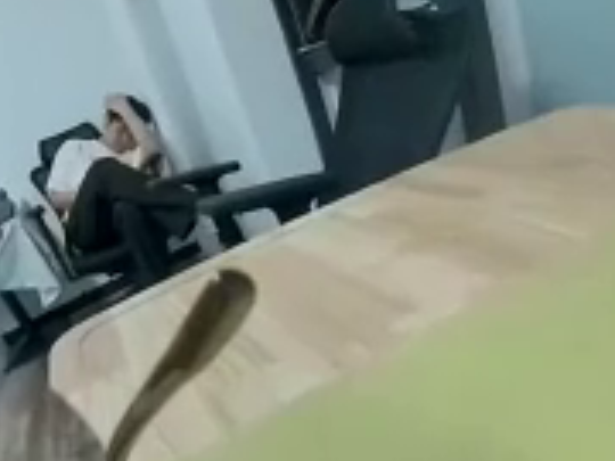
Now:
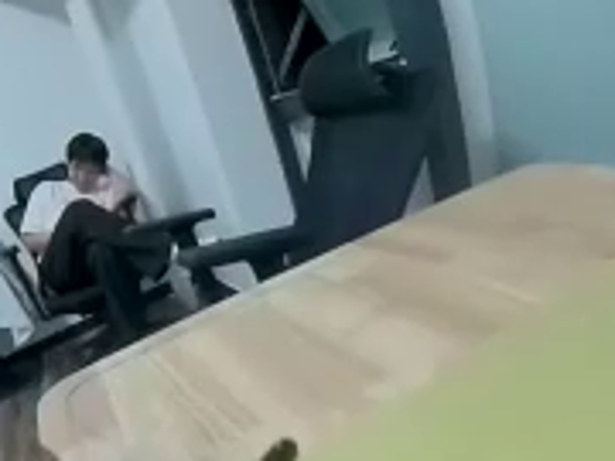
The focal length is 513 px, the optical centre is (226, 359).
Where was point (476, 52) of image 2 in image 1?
out of view
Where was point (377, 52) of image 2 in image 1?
[407, 1]
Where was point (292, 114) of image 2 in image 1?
[320, 66]
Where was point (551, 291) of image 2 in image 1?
[589, 226]
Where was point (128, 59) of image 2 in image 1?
[151, 16]
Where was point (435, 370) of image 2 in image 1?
[464, 303]
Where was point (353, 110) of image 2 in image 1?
[382, 57]
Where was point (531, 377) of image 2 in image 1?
[567, 309]
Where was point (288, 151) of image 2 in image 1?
[316, 103]
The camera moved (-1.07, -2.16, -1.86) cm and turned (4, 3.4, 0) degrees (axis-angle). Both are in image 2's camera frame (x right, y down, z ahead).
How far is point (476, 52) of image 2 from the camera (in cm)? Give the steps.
Match in image 1: out of view, so can't triangulate
Depth by eye ≈ 109.2 cm
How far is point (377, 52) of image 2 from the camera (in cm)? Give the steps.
Match in image 1: (407, 1)
Lens distortion: too large to triangulate
Depth by eye ≈ 160.8 cm
